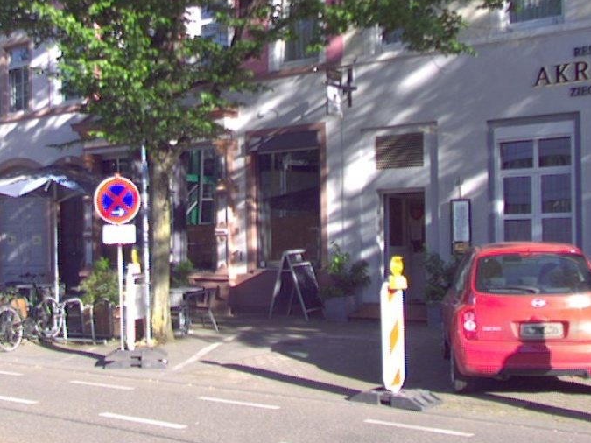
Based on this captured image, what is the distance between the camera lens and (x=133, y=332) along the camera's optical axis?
1319cm

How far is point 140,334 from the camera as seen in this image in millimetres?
12939

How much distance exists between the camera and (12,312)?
13.3m

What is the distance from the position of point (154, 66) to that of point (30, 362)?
485 centimetres

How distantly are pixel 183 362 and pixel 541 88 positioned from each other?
7702 millimetres

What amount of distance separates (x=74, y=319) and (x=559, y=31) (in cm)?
918

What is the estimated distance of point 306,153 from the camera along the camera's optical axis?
2310 cm

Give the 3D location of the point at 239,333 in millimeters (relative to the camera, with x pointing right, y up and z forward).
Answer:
(-864, -1645, 13235)

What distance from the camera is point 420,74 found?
1590 cm

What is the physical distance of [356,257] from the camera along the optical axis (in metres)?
16.6

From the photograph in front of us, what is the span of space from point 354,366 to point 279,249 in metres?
8.90

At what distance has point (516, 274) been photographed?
906cm

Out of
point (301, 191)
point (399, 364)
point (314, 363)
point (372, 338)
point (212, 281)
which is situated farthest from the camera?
point (301, 191)

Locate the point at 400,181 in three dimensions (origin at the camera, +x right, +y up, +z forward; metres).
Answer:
(1.87, 0.71, 16.40)

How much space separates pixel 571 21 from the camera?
1453 centimetres

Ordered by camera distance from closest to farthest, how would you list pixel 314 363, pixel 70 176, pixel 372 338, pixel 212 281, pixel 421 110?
pixel 314 363 → pixel 372 338 → pixel 70 176 → pixel 212 281 → pixel 421 110

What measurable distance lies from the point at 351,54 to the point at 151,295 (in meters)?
6.39

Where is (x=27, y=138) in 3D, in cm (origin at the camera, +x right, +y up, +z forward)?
(-693, 209, 2196)

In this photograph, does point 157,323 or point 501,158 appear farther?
point 501,158

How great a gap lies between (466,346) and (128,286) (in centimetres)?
480

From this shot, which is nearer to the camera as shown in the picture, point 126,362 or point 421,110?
point 126,362

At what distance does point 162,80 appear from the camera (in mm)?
12635

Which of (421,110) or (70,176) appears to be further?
(421,110)
